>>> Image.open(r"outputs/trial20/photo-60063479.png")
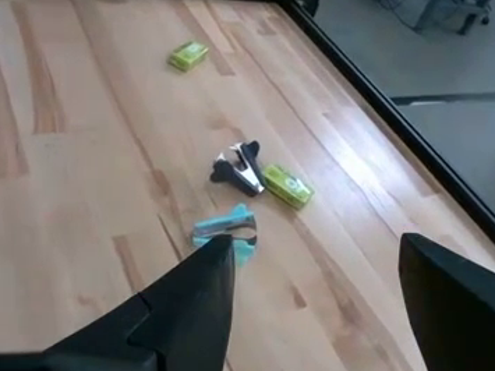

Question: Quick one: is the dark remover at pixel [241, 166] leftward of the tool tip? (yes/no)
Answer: yes

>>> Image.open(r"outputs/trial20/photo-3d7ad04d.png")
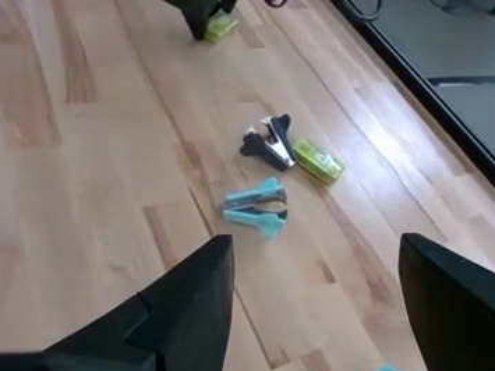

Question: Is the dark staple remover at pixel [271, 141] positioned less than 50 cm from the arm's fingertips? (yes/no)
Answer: yes

